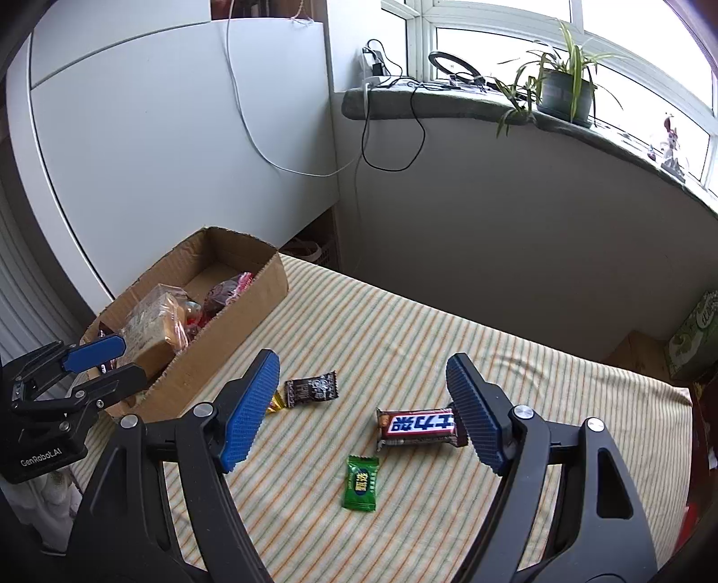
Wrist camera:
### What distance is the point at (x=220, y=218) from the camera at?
445 mm.

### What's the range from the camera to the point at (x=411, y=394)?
231 mm.

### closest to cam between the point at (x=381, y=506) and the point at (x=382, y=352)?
The point at (x=381, y=506).

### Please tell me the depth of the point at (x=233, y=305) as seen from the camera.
241 mm.

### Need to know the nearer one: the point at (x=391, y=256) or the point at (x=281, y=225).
The point at (x=281, y=225).

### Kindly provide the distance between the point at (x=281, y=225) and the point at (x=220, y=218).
173 mm.

